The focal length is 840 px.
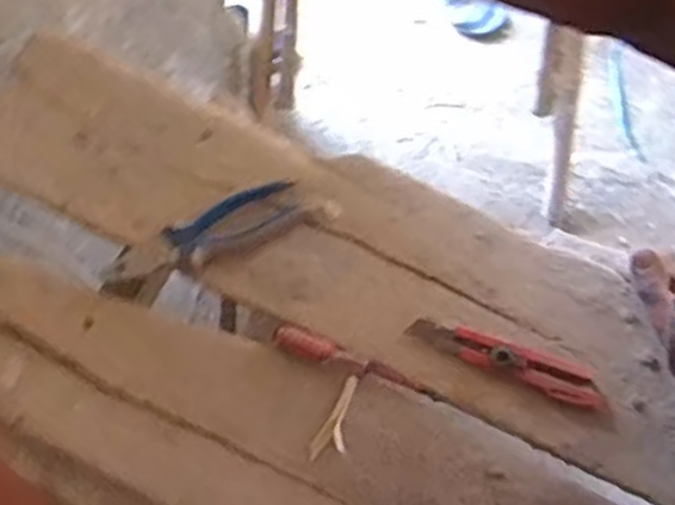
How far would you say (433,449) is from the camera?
0.723 metres

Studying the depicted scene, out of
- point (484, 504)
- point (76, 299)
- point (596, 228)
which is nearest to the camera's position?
point (484, 504)

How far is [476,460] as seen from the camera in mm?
719

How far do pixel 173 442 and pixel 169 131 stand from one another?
29.6 cm

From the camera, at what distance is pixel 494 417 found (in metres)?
0.733

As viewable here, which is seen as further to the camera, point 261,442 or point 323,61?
point 323,61

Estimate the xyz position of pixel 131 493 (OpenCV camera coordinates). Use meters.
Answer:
(-0.179, 0.211, 0.747)

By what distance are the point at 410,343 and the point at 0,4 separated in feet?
1.977

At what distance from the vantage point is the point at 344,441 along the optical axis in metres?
0.720

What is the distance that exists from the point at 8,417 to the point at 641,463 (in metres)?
0.552

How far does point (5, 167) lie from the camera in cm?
81.1

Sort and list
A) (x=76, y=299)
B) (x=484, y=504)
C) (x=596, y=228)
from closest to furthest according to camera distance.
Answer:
(x=484, y=504) → (x=76, y=299) → (x=596, y=228)

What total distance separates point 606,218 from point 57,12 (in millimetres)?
1282

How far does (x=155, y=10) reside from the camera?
52.84 inches

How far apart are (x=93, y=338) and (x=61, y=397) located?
58mm

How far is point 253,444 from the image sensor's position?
738mm

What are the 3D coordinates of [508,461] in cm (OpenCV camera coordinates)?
(14.9, 18.3, 72.0)

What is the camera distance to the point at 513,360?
719 mm

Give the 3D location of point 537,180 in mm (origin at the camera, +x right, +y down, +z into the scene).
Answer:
(462, -167, 1902)

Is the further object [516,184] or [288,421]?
[516,184]

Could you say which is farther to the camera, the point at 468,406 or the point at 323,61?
the point at 323,61

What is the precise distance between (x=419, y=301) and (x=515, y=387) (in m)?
0.116

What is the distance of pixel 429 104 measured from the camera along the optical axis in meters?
1.976
